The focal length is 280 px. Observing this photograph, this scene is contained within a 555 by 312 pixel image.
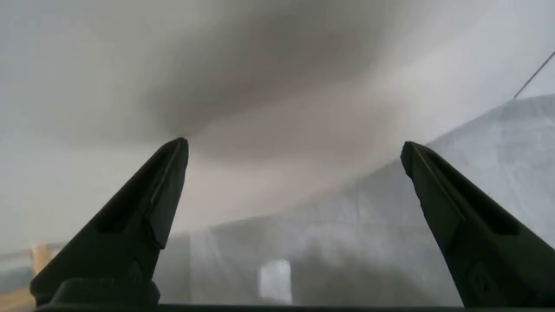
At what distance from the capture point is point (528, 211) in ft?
1.61

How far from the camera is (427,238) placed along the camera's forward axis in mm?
576

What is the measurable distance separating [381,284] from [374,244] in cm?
8.5

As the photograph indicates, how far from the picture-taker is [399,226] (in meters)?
0.61

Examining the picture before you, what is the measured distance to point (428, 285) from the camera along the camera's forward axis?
56.7 cm

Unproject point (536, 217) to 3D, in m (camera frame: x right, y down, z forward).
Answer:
(0.449, 0.104, 0.486)

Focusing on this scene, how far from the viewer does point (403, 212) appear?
23.82 inches

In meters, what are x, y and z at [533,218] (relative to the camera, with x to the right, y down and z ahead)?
(0.446, 0.108, 0.488)

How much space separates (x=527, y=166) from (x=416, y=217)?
0.21 meters

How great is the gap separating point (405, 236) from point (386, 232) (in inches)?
1.55

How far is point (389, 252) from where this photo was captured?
24.23 inches

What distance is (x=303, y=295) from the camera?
2.328 ft

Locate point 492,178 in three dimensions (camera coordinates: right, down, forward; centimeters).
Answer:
(40.1, 4.0, 52.3)

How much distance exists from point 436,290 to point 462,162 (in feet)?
0.85

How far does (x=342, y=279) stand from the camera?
2.190 feet

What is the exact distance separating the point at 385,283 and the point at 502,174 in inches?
12.50

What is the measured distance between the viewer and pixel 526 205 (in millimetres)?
493
